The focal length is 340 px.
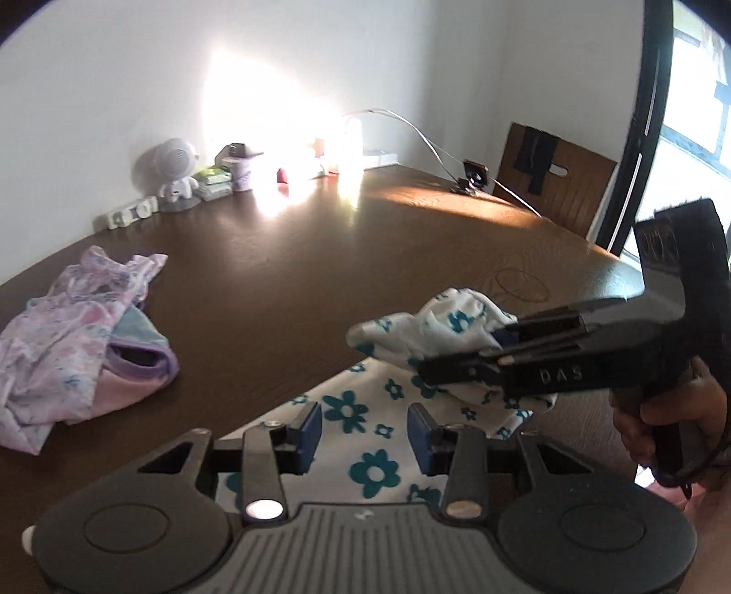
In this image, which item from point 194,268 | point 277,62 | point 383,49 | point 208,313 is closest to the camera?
point 208,313

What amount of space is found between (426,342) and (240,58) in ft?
2.190

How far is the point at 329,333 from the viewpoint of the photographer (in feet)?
0.988

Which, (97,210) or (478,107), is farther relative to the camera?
(478,107)

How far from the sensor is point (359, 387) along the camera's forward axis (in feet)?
0.744

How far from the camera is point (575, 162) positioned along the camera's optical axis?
0.834 m

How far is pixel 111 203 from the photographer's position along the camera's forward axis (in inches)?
18.16

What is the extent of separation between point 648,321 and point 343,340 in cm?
23.5

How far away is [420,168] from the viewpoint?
1015mm

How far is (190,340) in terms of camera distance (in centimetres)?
27.9

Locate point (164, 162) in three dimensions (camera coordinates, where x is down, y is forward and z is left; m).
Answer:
(-0.287, 0.457, 0.343)

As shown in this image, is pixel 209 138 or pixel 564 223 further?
pixel 564 223

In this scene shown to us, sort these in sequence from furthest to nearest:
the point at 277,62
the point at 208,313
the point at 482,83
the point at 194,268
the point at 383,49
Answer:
the point at 482,83 > the point at 383,49 > the point at 277,62 > the point at 194,268 > the point at 208,313

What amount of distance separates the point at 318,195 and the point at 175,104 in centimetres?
34.1

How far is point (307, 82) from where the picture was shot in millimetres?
611

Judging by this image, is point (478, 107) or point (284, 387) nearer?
point (284, 387)

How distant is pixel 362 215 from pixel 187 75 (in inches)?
17.38

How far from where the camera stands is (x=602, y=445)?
221 mm

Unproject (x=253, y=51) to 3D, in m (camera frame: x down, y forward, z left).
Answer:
(-0.559, 0.483, 0.224)

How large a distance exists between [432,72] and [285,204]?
0.756m

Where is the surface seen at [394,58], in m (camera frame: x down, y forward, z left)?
(-0.751, 0.713, -0.081)

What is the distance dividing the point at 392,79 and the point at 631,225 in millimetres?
1106

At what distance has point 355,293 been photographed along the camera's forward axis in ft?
1.154
